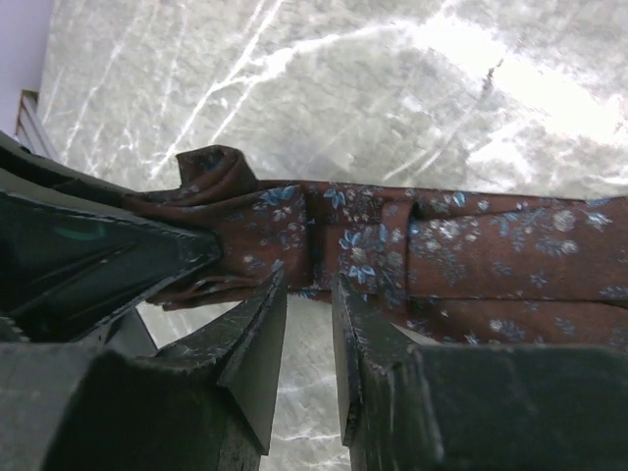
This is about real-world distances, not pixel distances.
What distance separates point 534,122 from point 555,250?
0.05 meters

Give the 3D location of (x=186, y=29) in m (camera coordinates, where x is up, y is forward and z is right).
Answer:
(0.150, 0.281, -0.099)

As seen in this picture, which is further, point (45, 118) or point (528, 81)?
point (45, 118)

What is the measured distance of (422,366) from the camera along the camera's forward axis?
0.03 m

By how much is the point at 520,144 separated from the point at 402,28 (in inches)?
3.00

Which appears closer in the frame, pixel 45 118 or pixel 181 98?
pixel 181 98

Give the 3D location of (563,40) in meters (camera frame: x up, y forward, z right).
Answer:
(0.069, 0.136, 0.086)

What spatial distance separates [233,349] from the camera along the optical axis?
7.7 cm

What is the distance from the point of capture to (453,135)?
0.534 ft

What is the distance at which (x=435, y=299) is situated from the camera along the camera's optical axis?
159 millimetres

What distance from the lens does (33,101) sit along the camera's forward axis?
53.1 cm

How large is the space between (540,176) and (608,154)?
0.02 meters

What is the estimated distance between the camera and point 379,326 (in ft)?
0.30

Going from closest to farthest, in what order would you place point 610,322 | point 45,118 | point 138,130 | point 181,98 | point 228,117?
point 610,322 → point 228,117 → point 181,98 → point 138,130 → point 45,118

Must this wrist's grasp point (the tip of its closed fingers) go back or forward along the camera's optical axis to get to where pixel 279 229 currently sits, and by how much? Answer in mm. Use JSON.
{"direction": "forward", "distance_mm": 28}

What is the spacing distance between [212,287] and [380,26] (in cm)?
14.6

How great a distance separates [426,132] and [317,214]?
0.06m

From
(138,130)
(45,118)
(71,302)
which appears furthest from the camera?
(45,118)

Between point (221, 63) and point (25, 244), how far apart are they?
174mm

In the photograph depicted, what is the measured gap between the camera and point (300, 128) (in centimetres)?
21.7

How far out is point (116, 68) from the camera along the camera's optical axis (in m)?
0.36

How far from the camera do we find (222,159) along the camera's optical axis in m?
0.17

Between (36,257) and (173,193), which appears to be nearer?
(36,257)

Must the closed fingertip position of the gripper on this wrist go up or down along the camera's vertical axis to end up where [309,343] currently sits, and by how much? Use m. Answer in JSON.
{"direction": "down", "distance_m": 0.045}

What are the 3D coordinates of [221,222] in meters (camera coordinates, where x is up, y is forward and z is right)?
(0.005, 0.175, -0.045)

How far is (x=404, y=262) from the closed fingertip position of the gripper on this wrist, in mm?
41

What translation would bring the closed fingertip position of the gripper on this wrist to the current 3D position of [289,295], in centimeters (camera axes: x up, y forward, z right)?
(-1.9, 8.1, -1.3)
